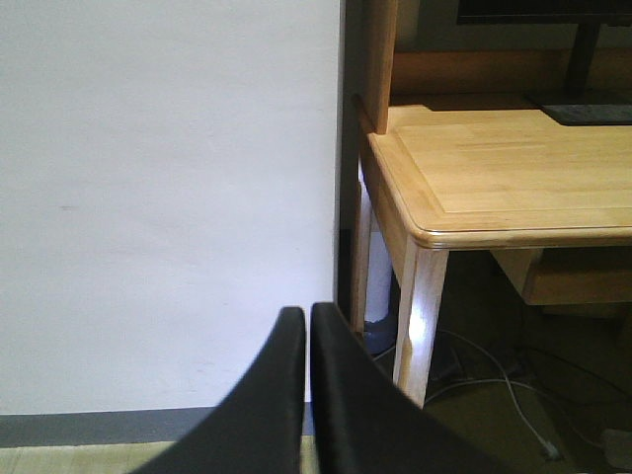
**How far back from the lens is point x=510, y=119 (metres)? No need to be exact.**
0.85

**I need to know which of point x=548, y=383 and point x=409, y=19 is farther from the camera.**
point x=548, y=383

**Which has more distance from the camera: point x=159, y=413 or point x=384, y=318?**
point x=384, y=318

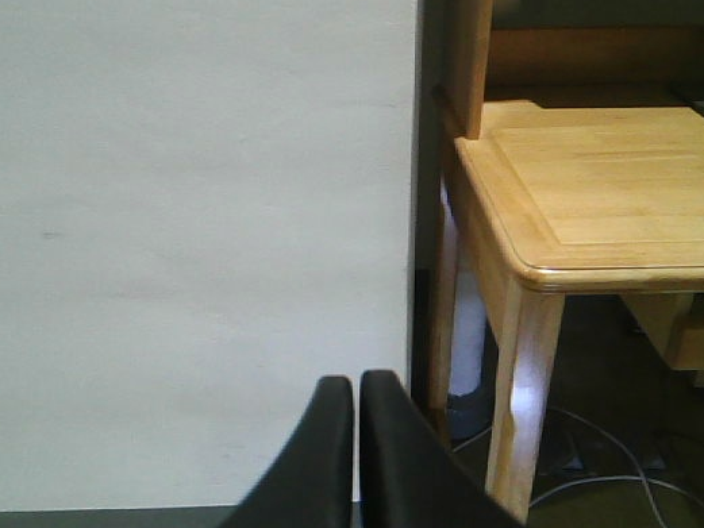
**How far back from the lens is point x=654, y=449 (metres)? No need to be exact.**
1.37

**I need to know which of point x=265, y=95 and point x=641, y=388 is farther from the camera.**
point x=641, y=388

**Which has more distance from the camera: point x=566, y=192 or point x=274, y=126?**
point x=274, y=126

